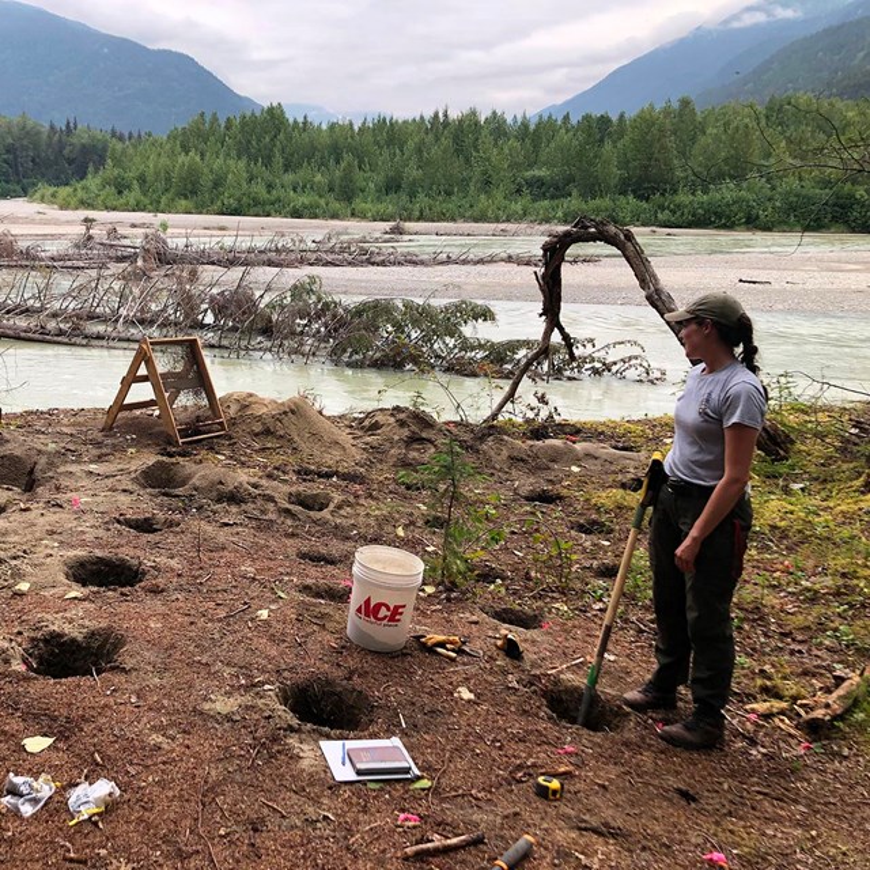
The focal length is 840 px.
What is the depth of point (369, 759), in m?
3.09
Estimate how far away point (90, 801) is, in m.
2.74
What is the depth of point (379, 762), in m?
3.07
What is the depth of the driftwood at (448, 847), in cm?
267.8
